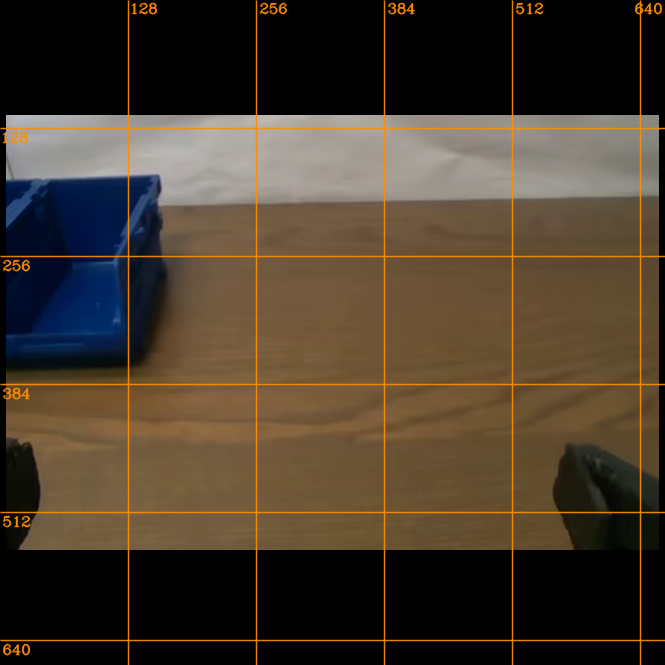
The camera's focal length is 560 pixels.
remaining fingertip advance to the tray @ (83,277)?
Approx. 34.0 cm.

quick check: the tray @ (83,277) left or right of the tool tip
Left.

